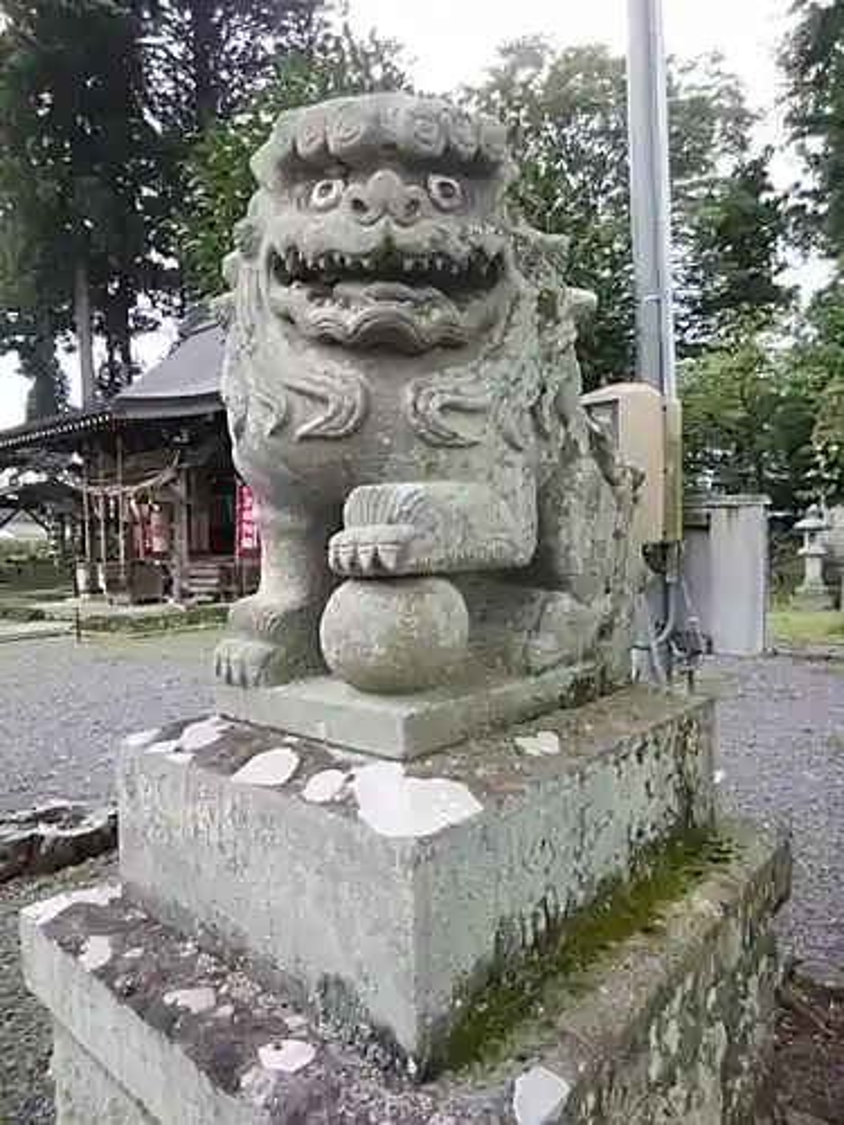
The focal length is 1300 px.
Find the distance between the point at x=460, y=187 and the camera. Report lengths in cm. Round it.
Estimated at 185 cm.

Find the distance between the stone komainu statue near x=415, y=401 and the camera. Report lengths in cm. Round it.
Estimated at 183 cm.

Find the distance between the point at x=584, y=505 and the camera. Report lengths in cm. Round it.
Estimated at 207 cm.

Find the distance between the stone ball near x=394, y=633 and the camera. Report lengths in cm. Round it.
Estimated at 172 cm.

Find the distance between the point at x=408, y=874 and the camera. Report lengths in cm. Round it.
Estimated at 157 cm.

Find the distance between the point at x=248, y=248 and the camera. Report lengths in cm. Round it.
Estimated at 193 cm.

